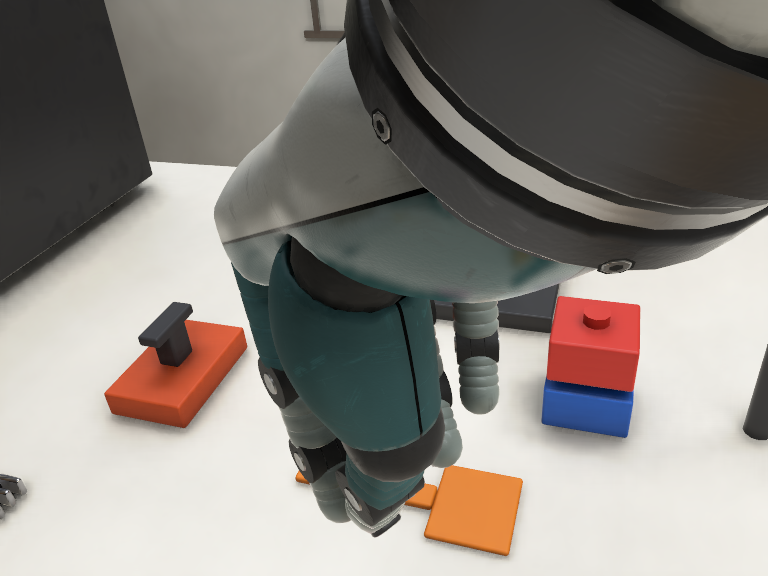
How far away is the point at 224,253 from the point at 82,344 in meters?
0.160

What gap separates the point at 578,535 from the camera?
35.8 centimetres

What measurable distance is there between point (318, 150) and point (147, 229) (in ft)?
2.149

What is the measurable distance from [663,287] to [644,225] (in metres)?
0.517

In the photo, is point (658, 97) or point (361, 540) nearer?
point (658, 97)

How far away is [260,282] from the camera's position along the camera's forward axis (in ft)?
0.490

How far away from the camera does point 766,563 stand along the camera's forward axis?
0.337 m

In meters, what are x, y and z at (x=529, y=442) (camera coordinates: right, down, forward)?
(0.090, 0.095, 0.416)

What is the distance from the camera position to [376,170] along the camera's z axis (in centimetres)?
8.3

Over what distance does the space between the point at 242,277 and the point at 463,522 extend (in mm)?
248

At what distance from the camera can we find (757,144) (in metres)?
0.049

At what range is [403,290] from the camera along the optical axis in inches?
3.96

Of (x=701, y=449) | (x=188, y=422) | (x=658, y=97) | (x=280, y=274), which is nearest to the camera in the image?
(x=658, y=97)

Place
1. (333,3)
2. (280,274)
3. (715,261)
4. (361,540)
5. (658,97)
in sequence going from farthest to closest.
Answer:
(333,3), (715,261), (361,540), (280,274), (658,97)

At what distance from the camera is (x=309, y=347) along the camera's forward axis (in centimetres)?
11.7

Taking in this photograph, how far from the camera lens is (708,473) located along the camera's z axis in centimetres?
38.6

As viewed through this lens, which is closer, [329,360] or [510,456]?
[329,360]

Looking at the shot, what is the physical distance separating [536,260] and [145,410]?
0.415m

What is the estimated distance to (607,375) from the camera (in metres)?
0.392

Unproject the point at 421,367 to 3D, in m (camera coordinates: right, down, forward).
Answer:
(0.007, 0.015, 0.125)

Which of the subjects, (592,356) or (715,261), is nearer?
(592,356)

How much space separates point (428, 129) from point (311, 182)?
0.030 m

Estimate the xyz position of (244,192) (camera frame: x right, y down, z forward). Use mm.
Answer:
(-26, -18, 128)
